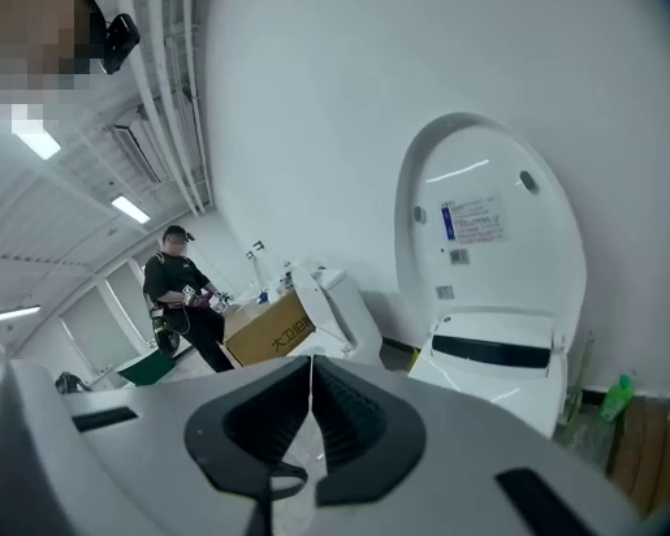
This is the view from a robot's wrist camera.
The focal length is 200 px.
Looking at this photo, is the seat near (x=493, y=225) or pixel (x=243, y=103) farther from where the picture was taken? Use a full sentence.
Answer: From the camera's viewpoint, the farther of the seat near (x=493, y=225) and pixel (x=243, y=103) is pixel (x=243, y=103).
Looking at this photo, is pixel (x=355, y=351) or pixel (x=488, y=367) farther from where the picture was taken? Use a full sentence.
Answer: From the camera's viewpoint, the farther of pixel (x=355, y=351) and pixel (x=488, y=367) is pixel (x=355, y=351).
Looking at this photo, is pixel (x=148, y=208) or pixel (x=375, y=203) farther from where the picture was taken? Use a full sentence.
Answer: From the camera's viewpoint, the farther of pixel (x=148, y=208) and pixel (x=375, y=203) is pixel (x=148, y=208).
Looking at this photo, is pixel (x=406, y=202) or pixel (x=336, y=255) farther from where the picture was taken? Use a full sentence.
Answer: From the camera's viewpoint, the farther of pixel (x=406, y=202) and pixel (x=336, y=255) is pixel (x=336, y=255).
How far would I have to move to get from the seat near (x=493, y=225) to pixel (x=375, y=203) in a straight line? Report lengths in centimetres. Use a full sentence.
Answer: distance from the seat near (x=493, y=225) to pixel (x=375, y=203) is roughly 43.2 cm
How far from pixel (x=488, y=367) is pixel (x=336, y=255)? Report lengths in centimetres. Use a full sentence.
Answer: The actual distance between pixel (x=336, y=255) and pixel (x=488, y=367) is close to 92.3 cm.
